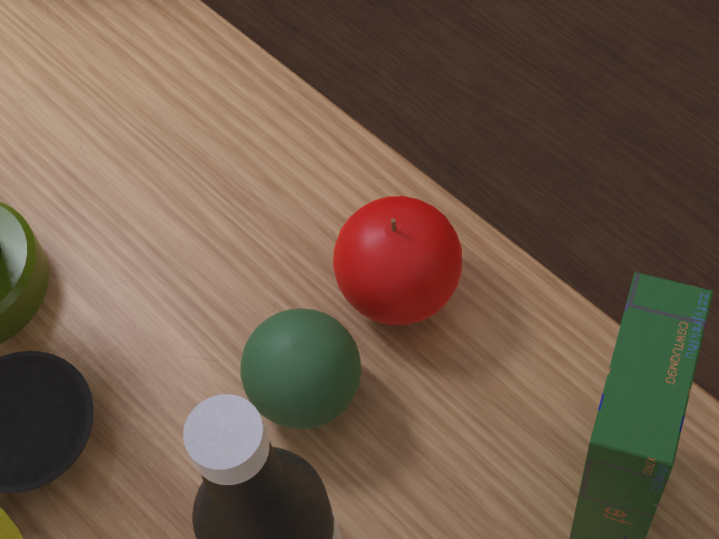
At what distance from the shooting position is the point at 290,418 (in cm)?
67.9

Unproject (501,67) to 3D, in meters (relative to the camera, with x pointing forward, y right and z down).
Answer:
(1.605, 0.179, -0.256)

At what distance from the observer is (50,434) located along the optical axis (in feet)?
2.379

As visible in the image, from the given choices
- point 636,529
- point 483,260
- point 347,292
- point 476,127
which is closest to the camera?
point 636,529

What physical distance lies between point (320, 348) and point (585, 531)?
0.166m

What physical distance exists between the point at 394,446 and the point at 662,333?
0.215m

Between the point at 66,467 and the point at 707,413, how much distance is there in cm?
35.5

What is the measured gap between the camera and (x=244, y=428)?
0.471 metres

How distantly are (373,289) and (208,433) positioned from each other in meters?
0.240

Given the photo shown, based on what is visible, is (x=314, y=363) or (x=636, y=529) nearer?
(x=636, y=529)

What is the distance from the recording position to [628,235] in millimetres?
1472

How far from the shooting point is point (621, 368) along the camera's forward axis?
53.2 centimetres

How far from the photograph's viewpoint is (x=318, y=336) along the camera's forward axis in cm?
67.5

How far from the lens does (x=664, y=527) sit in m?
0.674

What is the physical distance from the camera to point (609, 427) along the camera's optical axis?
1.706 ft

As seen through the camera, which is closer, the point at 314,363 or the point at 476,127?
the point at 314,363

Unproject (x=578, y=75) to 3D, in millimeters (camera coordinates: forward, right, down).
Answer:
(1590, 275, -244)
